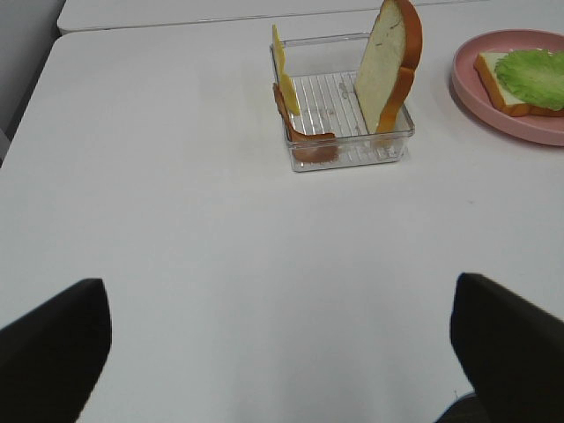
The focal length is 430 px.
### In 3D, how far are the fingertips from the bread slice at (392, 53) (meters)? Tell me briefly.
0.386 m from the fingertips.

